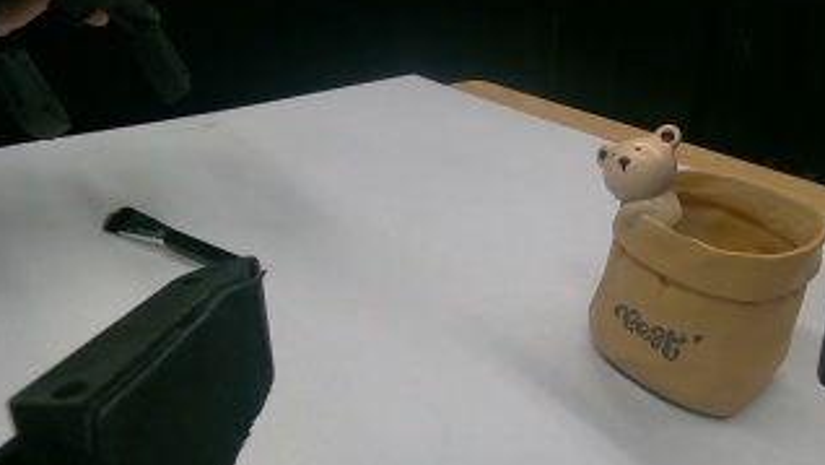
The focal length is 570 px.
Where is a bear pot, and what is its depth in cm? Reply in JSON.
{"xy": [701, 287], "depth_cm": 20.1}
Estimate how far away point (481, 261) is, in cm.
33.6
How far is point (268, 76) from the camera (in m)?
1.015
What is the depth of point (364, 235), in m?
0.362
